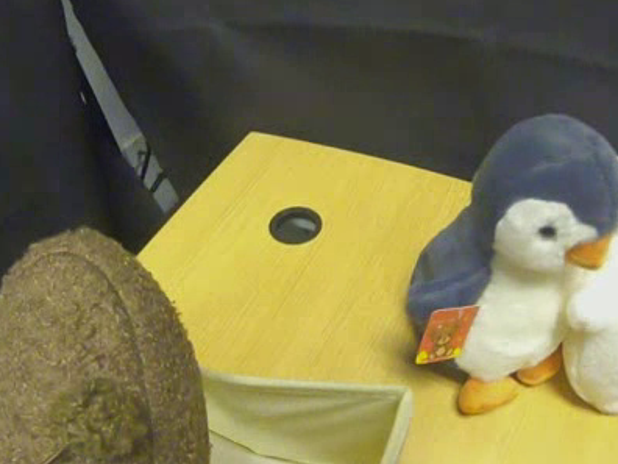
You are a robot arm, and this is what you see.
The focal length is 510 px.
Can you tell if the surface at (529, 182) is more than 0.7 metres away from the camera? (Y/N) -> N
Can you tell if the surface at (25, 10) is more than 1 metre away from the camera? (Y/N) -> N
Can you tell if the surface at (22, 210) is more than 1.8 metres away from the camera? (Y/N) -> N
Can you tell if the surface at (347, 274) is more than 0.9 metres away from the camera? (Y/N) -> N
Can you tell if the surface at (532, 66) is more than 0.3 metres away from the camera? (Y/N) -> Y
Can you tell if the surface at (501, 263) is more than 0.4 metres away from the camera? (Y/N) -> N
